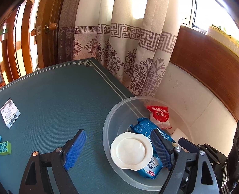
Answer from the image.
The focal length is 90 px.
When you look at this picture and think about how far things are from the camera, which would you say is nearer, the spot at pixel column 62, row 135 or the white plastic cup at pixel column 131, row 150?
the white plastic cup at pixel column 131, row 150

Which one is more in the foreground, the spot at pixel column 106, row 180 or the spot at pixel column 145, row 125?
the spot at pixel column 106, row 180

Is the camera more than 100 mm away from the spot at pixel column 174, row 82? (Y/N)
Y

